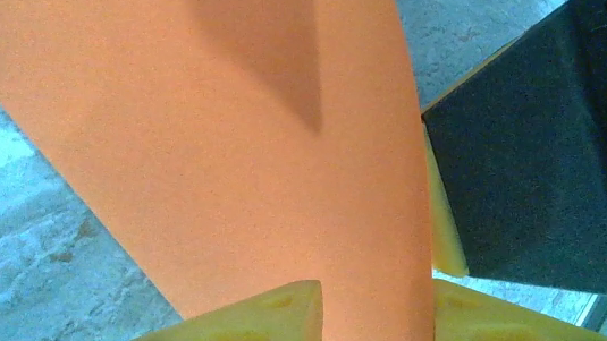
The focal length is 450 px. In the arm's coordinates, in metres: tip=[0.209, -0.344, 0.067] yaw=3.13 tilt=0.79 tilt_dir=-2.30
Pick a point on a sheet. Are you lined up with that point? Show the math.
Sheet: pixel (220, 92)
Spot straight below the gripper: (283, 272)
Gap right in the image ≈ -0.020 m
Gap up in the image ≈ 0.052 m
Image right, in the arm's axes = (cos(yaw), sin(yaw)) = (cos(3.13), sin(3.13)) = (-1.000, 0.012)
Image up, in the arm's axes = (-sin(yaw), cos(yaw)) = (-0.012, -1.000)
Move = gap right × image right + gap up × image up = -0.020 × (-1.000, 0.012) + 0.052 × (-0.012, -1.000) = (0.019, -0.052) m
New position = tip + move = (0.209, -0.344) + (0.019, -0.052) = (0.228, -0.396) m
Length of the move = √(0.019² + (-0.052)²) = 0.055 m
Lined up (within 0.02 m)? 0.055 ≥ 0.02, so no
